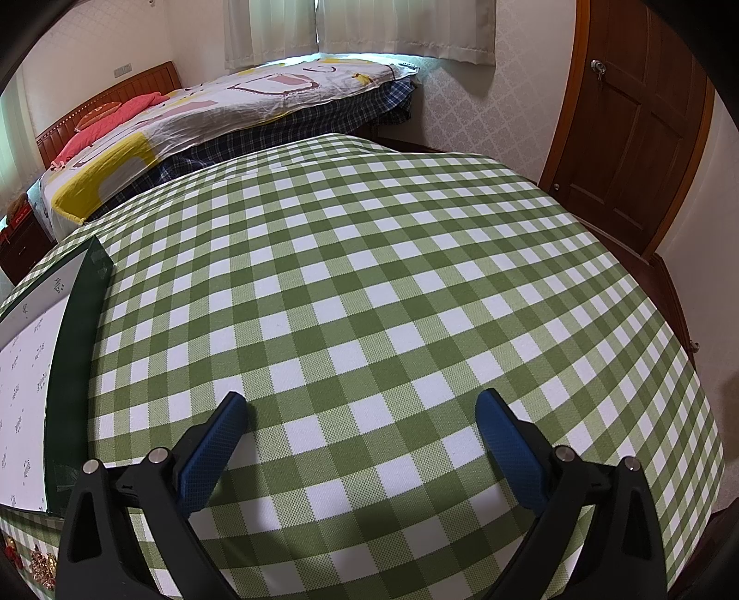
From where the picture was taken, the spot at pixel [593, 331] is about 132 mm away.
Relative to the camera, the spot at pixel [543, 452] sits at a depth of 65 mm.
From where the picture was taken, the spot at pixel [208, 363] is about 126 mm away.
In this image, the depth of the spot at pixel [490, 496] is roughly 88 mm.
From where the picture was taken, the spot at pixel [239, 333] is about 136 mm away.
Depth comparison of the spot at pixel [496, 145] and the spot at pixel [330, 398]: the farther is the spot at pixel [496, 145].
